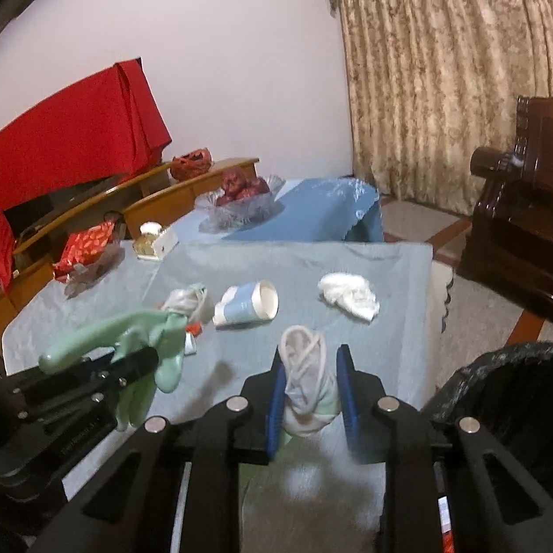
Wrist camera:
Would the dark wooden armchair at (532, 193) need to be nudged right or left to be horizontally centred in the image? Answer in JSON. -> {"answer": "left"}
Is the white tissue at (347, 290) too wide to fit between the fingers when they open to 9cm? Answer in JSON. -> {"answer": false}
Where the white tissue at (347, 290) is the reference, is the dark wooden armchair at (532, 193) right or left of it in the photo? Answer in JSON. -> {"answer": "right"}
